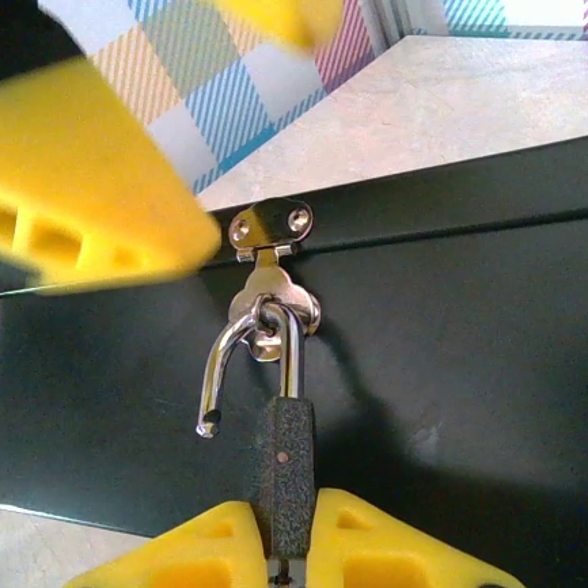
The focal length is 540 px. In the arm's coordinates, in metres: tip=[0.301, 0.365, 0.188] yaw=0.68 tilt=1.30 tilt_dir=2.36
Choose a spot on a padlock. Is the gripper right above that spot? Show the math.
Padlock: pixel (285, 455)
Spot straight below the gripper: (284, 528)
Offset right in the image ~ 0.005 m
Offset up in the image ~ 0.008 m
Image right, in the arm's axes = (cos(yaw), sin(yaw)) = (cos(0.68), sin(0.68)) = (0.778, 0.629)
Image up, in the arm's axes = (-sin(yaw), cos(yaw)) = (-0.629, 0.778)
Move = offset right * image right + offset up * image up = 0.005 * (0.778, 0.629) + 0.008 * (-0.629, 0.778) = (-0.001, 0.009) m
Target = tip + move = (0.301, 0.365) + (-0.001, 0.009) = (0.300, 0.374) m
Distance to move = sqrt((-0.001)**2 + 0.009**2) = 0.009 m
Lined up (within 0.02 m)? 0.009 < 0.02, so yes
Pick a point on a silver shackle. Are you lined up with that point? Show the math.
Silver shackle: pixel (213, 374)
Spot straight below the gripper: (284, 528)
Offset right in the image ~ -0.012 m
Offset up in the image ~ 0.034 m
Image right, in the arm's axes = (cos(yaw), sin(yaw)) = (cos(0.68), sin(0.68)) = (0.778, 0.629)
Image up, in the arm's axes = (-sin(yaw), cos(yaw)) = (-0.629, 0.778)
Move = offset right * image right + offset up * image up = -0.012 * (0.778, 0.629) + 0.034 * (-0.629, 0.778) = (-0.031, 0.019) m
Target = tip + move = (0.301, 0.365) + (-0.031, 0.019) = (0.270, 0.384) m
Distance to move = sqrt((-0.031)**2 + 0.019**2) = 0.036 m
Lined up (within 0.02 m)? 0.036 >= 0.02, so no
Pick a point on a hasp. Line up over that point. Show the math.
Hasp: pixel (272, 281)
Spot straight below the gripper: (284, 528)
Offset right in the image ~ 0.003 m
Offset up in the image ~ 0.054 m
Image right, in the arm's axes = (cos(yaw), sin(yaw)) = (cos(0.68), sin(0.68)) = (0.778, 0.629)
Image up, in the arm's axes = (-sin(yaw), cos(yaw)) = (-0.629, 0.778)
Move = offset right * image right + offset up * image up = 0.003 * (0.778, 0.629) + 0.054 * (-0.629, 0.778) = (-0.032, 0.044) m
Target = tip + move = (0.301, 0.365) + (-0.032, 0.044) = (0.269, 0.409) m
Distance to move = sqrt((-0.032)**2 + 0.044**2) = 0.054 m
Lined up to begin with (within 0.02 m)? 0.054 >= 0.02, so no
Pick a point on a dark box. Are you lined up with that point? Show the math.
Dark box: pixel (500, 380)
Spot straight below the gripper: (284, 528)
Offset right in the image ~ 0.043 m
Offset up in the image ~ 0.023 m
Image right, in the arm's axes = (cos(yaw), sin(yaw)) = (cos(0.68), sin(0.68)) = (0.778, 0.629)
Image up, in the arm's axes = (-sin(yaw), cos(yaw)) = (-0.629, 0.778)
Move = offset right * image right + offset up * image up = 0.043 * (0.778, 0.629) + 0.023 * (-0.629, 0.778) = (0.019, 0.045) m
Target = tip + move = (0.301, 0.365) + (0.019, 0.045) = (0.320, 0.410) m
Distance to move = sqrt(0.019**2 + 0.045**2) = 0.049 m
Lined up (within 0.02 m)? 0.049 >= 0.02, so no
